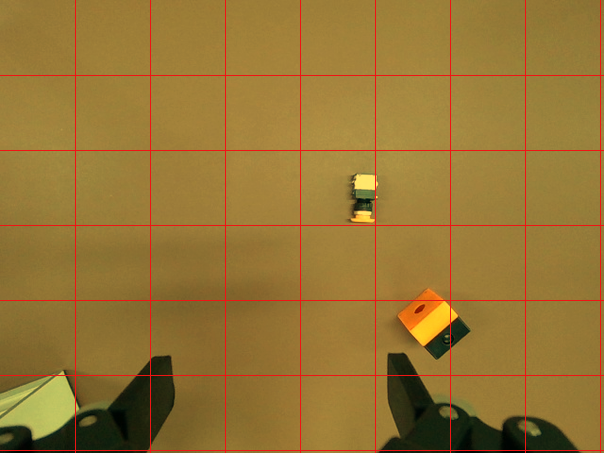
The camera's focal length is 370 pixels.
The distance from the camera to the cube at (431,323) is 555 millimeters.
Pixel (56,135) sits 585 millimeters from the camera.
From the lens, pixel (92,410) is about 109 millimeters away.
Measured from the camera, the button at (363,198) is 580 millimeters away.
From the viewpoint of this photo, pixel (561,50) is 580 millimeters away.
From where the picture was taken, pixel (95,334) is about 622 millimeters away.
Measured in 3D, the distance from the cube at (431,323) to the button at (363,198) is 218 millimeters.
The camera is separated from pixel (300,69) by 578 millimeters.
